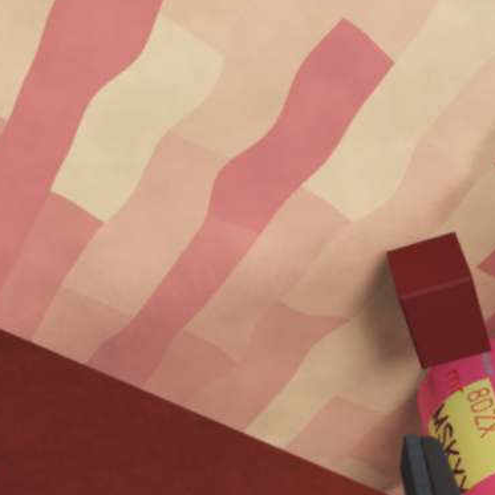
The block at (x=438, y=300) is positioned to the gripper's right.
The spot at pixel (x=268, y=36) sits twenty-two centimetres from the gripper's fingertips.
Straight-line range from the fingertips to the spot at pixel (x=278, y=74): twenty-two centimetres.
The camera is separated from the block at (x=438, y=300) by thirty-four centimetres.
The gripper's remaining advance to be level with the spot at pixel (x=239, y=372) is twenty-two centimetres.
